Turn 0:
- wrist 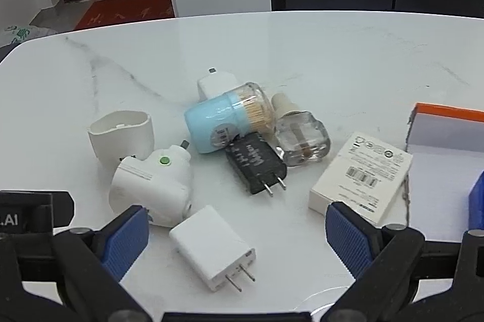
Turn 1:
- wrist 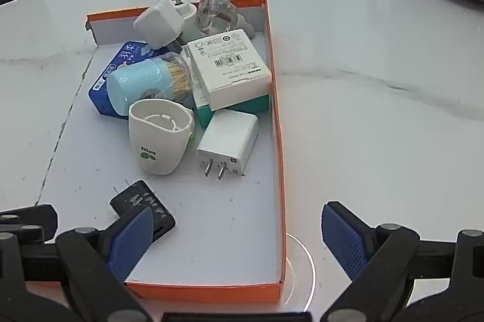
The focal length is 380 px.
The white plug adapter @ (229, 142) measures 4.3 centimetres across.
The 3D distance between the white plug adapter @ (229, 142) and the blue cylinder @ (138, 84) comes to 9.2 centimetres.
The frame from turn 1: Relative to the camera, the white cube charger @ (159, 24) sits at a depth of 36.9 centimetres.
